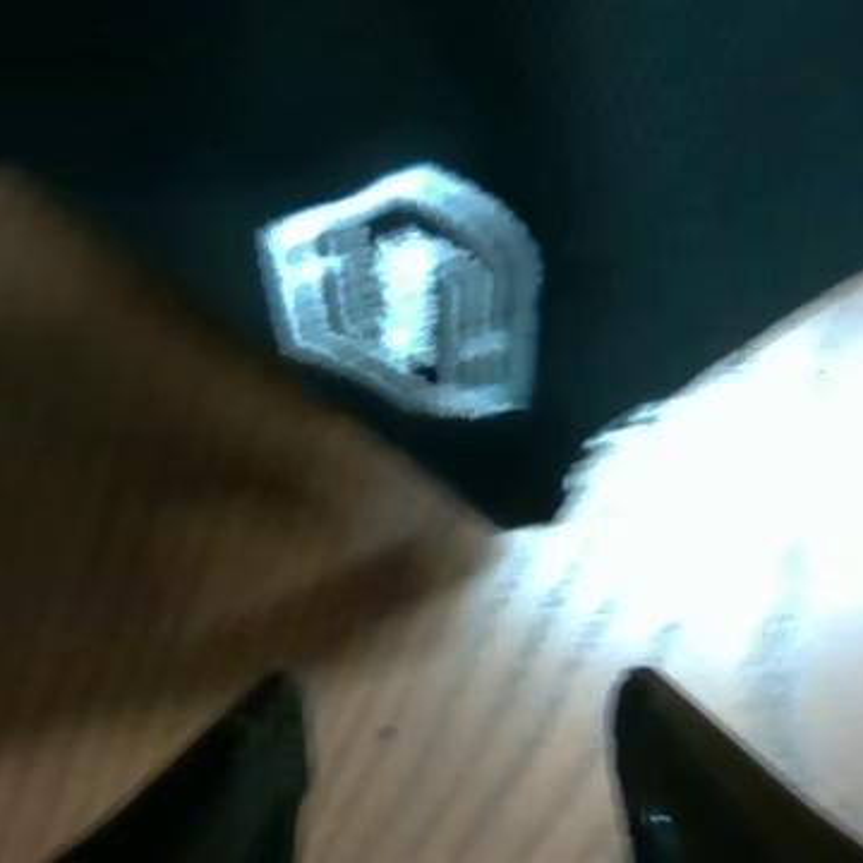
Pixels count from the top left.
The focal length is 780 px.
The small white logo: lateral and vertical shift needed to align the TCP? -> left 0.008 metres, up 0.046 metres
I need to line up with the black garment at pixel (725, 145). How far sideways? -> right 0.039 metres
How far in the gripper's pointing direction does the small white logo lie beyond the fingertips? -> 0.035 metres
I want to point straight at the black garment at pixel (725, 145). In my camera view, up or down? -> up
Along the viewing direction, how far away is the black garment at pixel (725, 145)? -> 0.113 metres
